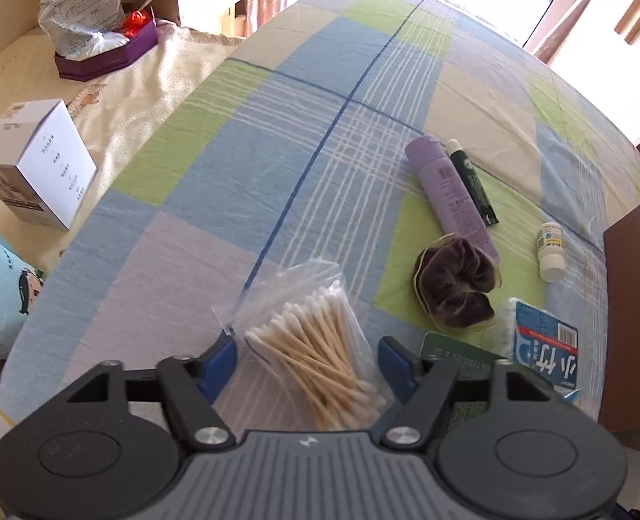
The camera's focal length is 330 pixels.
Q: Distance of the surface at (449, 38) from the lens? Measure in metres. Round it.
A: The surface at (449, 38) sits about 0.38 metres away.
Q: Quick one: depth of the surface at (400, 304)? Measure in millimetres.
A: The depth is 201 millimetres.
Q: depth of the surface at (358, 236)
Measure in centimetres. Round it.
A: Close to 21 centimetres.
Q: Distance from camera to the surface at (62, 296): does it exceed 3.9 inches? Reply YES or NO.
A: YES.
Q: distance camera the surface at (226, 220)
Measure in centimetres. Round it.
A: Its depth is about 20 centimetres.
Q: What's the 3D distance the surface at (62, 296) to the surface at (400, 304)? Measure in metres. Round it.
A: Roughly 0.21 metres.
